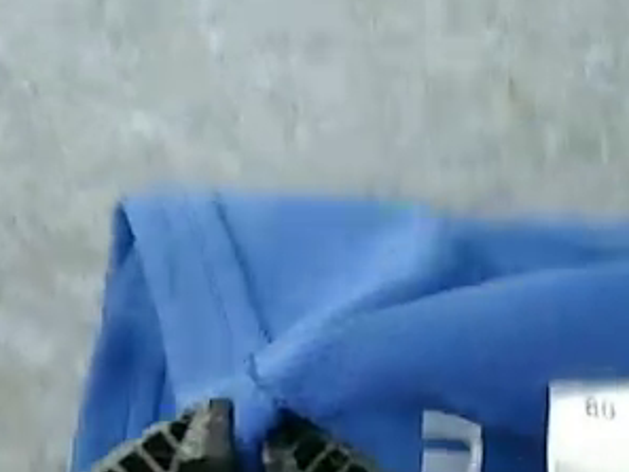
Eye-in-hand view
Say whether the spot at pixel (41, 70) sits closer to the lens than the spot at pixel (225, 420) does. Nope
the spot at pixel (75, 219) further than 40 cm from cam Nope
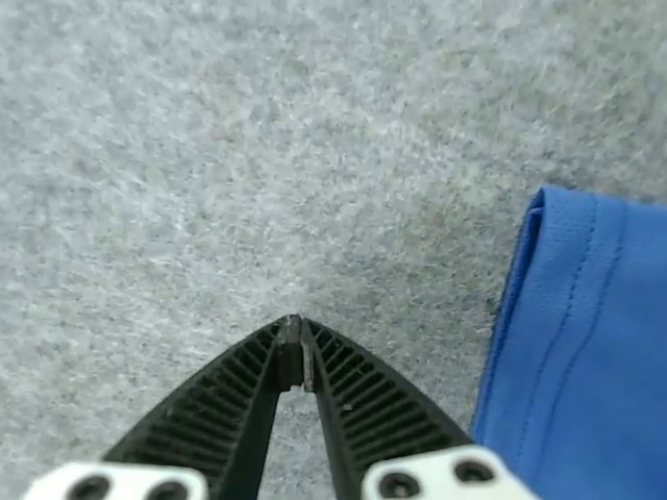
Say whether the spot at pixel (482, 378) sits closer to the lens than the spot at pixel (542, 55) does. Nope
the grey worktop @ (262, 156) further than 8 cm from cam Yep
